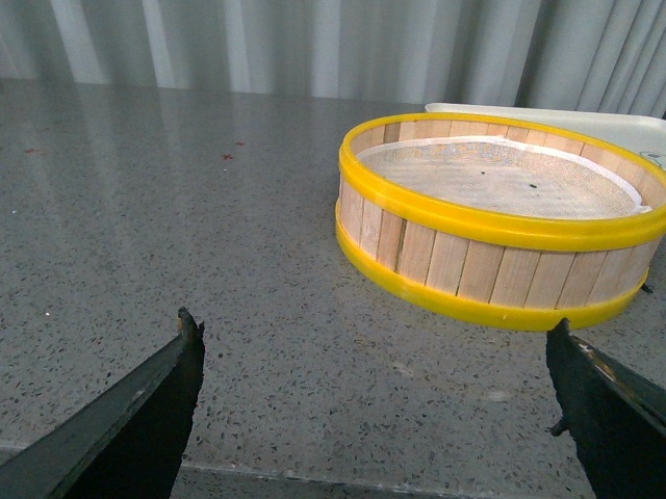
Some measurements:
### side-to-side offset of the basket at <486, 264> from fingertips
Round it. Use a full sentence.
The lateral offset of the basket at <486, 264> from the gripper fingertips is 7cm right.

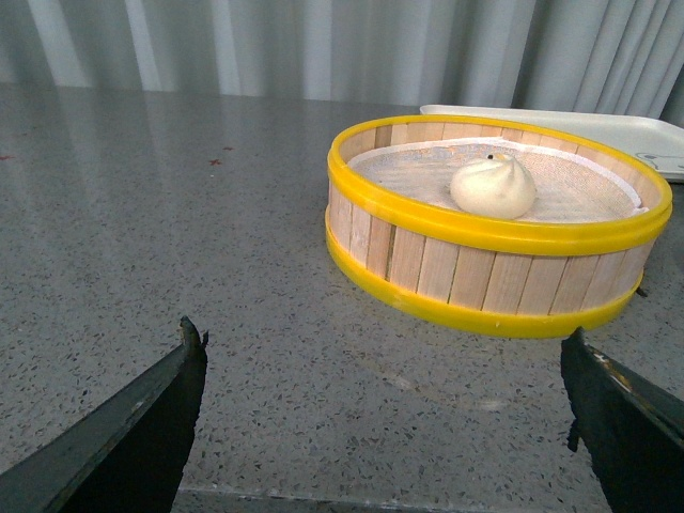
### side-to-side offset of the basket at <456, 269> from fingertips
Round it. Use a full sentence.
The lateral offset of the basket at <456, 269> from the gripper fingertips is 5cm right.

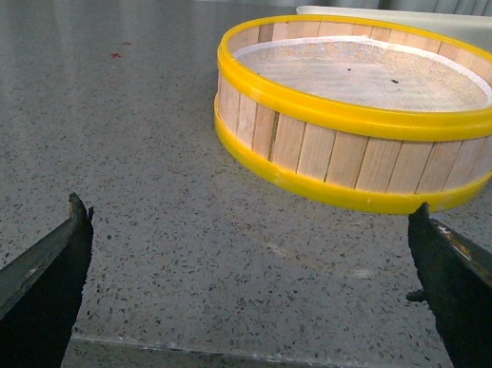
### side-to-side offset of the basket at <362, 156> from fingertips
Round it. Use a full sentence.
The lateral offset of the basket at <362, 156> from the gripper fingertips is 7cm right.

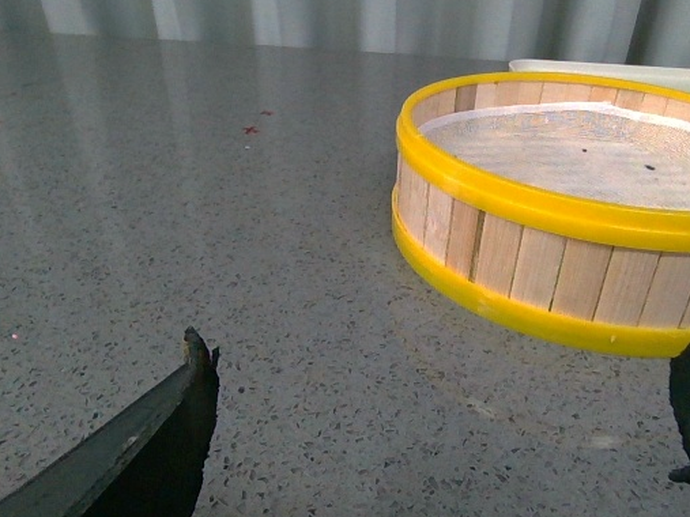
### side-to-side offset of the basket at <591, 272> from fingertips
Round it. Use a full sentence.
The lateral offset of the basket at <591, 272> from the gripper fingertips is 7cm right.

